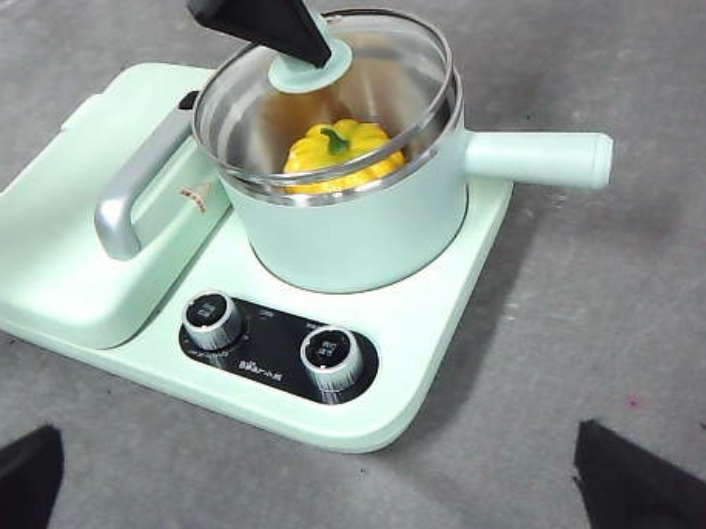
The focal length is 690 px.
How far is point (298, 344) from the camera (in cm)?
42.0
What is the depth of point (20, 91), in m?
0.80
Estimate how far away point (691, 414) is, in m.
0.40
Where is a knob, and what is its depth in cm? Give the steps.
Location: (330, 352)
Endpoints: (318, 328), (346, 386)
Apparent span = √((346 - 318)² + (386 - 328)²) = 64 px
Actual span ≈ 3.8 cm
Depth = focal length · actual span / apparent span = 690 · 3.8 / 64 = 41.0 cm
